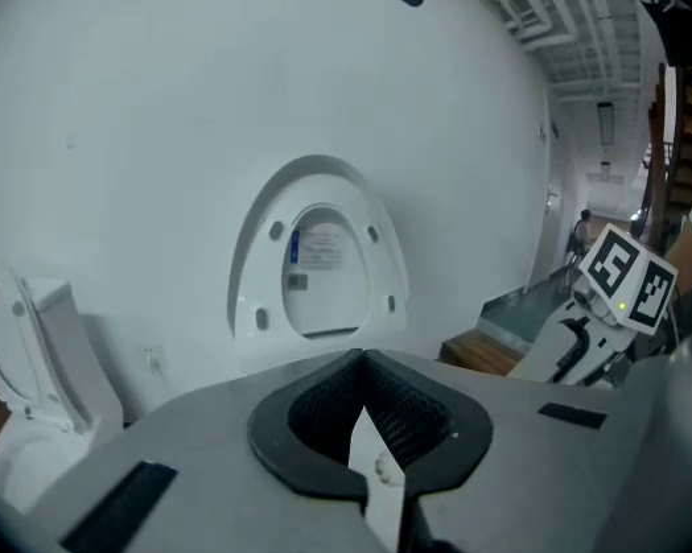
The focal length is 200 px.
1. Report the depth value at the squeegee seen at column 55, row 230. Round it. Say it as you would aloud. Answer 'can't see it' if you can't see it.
can't see it
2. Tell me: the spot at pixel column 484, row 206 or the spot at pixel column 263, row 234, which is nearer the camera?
The spot at pixel column 263, row 234.
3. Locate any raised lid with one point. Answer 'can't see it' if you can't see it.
column 316, row 265
